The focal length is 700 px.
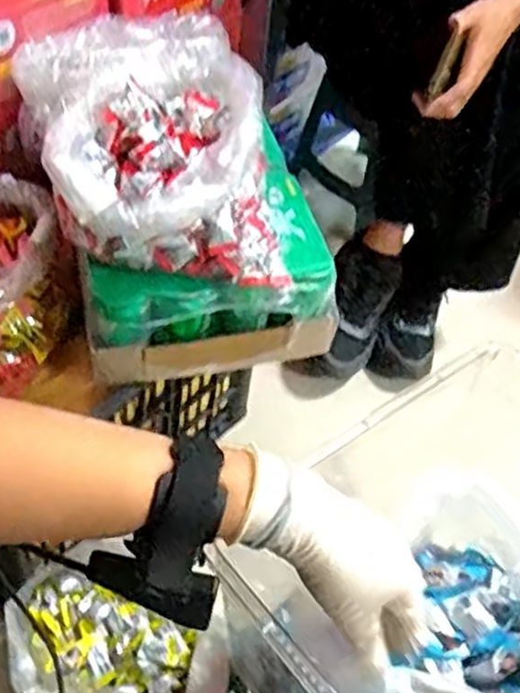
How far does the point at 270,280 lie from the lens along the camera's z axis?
0.695 m

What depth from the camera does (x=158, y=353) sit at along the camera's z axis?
28.73 inches

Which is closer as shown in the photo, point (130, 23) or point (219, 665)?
point (219, 665)

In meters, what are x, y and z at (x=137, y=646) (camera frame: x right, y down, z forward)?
(-0.129, 0.319, 0.708)

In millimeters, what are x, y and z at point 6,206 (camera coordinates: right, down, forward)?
(-300, -165, 816)

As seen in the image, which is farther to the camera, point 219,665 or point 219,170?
point 219,665

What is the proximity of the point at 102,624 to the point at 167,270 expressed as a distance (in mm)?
385

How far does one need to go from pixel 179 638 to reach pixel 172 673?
0.117 ft

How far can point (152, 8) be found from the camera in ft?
3.096

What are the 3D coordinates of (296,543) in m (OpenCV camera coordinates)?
(0.018, 0.101, 0.352)

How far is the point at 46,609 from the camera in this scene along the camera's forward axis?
731 millimetres

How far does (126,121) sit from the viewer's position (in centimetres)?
66.3

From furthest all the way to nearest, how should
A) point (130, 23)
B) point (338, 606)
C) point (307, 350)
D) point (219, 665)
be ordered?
point (130, 23), point (307, 350), point (219, 665), point (338, 606)

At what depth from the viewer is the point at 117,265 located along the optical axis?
2.252 ft

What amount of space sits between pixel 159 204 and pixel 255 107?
13.5cm

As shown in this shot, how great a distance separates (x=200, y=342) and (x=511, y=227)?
0.562 metres

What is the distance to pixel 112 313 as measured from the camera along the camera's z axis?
0.689 m

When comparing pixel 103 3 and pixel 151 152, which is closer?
pixel 151 152

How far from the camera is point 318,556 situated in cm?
35.6

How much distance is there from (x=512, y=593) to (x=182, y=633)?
358 millimetres

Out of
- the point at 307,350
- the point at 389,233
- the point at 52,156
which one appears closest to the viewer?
the point at 52,156

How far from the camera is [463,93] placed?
33.13 inches

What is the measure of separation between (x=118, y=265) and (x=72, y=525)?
0.391m
